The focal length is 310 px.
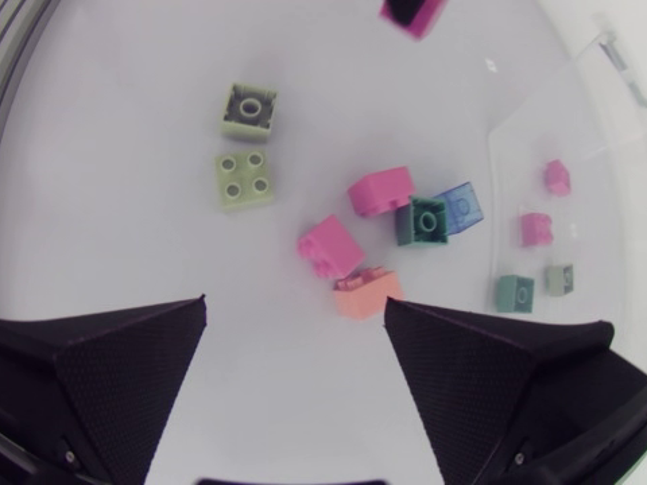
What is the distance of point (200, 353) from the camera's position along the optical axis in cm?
16.9

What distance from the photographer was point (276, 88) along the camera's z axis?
20.3cm

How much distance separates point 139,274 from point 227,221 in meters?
0.065

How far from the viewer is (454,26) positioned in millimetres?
284

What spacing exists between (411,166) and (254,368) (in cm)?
18.5

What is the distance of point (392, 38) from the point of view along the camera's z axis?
24.6cm

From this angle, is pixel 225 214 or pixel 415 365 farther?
pixel 225 214

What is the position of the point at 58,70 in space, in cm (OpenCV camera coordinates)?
(-21.7, -14.1, 15.1)

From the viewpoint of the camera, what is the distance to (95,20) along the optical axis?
16.2cm

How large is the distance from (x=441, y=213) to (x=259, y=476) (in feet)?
0.747

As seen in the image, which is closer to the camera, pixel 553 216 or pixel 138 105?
pixel 138 105

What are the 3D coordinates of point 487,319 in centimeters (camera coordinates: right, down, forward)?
(4.0, 1.9, 6.6)

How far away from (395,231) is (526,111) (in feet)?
0.546

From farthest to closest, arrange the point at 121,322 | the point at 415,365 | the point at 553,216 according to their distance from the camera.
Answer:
the point at 553,216 > the point at 415,365 > the point at 121,322

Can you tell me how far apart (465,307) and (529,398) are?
0.675ft

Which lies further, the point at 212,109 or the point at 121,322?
the point at 212,109

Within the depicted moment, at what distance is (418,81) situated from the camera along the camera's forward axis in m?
0.245

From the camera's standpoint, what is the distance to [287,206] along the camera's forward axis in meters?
0.196

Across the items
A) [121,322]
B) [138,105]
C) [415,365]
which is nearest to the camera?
[121,322]

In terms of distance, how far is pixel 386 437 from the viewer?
197mm

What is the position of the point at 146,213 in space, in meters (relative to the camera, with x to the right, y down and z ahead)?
(-0.110, -0.017, 0.168)

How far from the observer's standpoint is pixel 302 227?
0.197 meters

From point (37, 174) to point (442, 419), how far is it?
0.266 m
